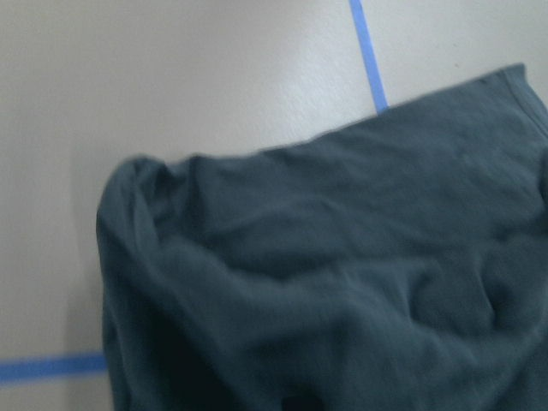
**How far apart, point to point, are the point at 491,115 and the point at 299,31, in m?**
~0.156m

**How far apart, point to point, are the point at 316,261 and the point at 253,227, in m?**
~0.040m

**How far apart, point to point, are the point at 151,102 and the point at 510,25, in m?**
~0.311m

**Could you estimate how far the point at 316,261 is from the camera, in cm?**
~22.4cm

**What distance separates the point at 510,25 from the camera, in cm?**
~34.4cm

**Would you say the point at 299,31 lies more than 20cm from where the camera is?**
yes

